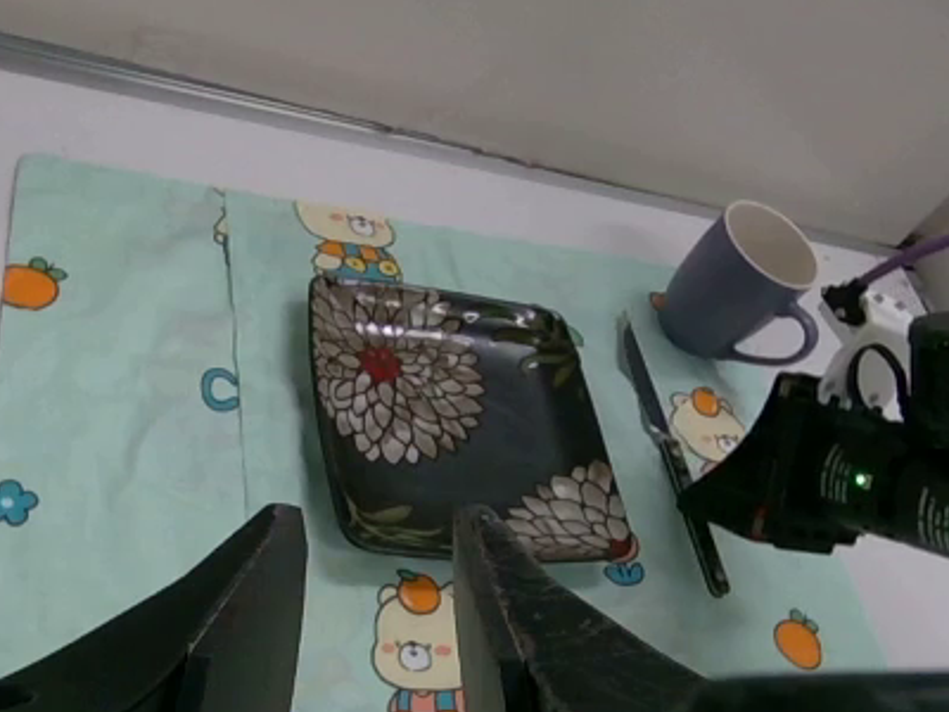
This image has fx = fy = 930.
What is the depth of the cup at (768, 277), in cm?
66.3
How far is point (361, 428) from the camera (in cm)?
54.5
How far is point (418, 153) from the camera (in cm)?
73.4
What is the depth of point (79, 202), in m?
0.564
